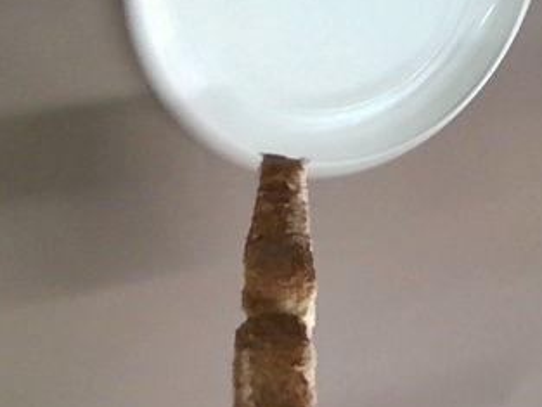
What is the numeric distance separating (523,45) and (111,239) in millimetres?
261

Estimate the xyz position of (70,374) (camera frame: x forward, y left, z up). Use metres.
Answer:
(0.431, 0.128, -0.110)

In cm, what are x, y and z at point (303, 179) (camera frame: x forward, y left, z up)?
(18.1, -0.9, 0.6)

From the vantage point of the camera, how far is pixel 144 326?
42.6cm

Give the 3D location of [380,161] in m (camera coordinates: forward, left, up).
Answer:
(0.376, -0.061, 0.023)

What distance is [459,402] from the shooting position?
1.883 feet

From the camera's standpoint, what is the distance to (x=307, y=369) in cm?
14.1

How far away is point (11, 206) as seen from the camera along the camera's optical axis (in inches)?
14.12

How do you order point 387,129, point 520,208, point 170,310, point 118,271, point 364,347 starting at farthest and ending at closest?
point 364,347, point 520,208, point 170,310, point 118,271, point 387,129

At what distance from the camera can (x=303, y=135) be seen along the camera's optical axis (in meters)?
0.37

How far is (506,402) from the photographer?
59.5 centimetres

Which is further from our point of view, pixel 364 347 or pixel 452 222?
pixel 364 347

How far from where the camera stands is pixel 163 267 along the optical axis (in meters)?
0.41

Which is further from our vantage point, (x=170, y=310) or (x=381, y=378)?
(x=381, y=378)

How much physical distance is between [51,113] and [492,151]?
0.26 meters

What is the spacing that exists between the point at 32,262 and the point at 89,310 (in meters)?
0.05

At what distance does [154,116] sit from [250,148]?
0.05m

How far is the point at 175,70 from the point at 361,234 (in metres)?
0.17

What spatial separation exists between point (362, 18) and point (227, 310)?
0.670 ft

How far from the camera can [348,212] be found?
16.64 inches

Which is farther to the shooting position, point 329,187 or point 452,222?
point 452,222

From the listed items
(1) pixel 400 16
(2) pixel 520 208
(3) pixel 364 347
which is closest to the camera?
(1) pixel 400 16

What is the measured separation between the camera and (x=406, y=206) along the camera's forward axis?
0.43m
